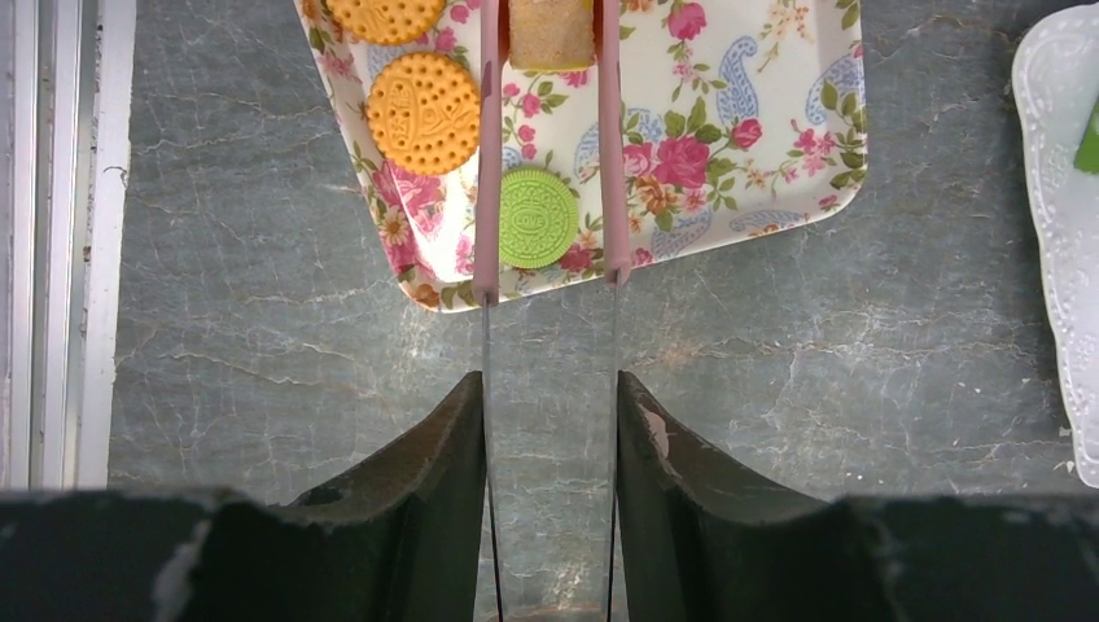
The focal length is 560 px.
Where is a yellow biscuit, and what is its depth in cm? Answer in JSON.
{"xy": [425, 103], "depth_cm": 22.7}
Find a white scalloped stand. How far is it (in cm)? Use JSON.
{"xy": [1055, 71], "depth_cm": 23.6}
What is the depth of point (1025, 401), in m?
0.30
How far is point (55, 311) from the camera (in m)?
0.26
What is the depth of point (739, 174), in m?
0.25
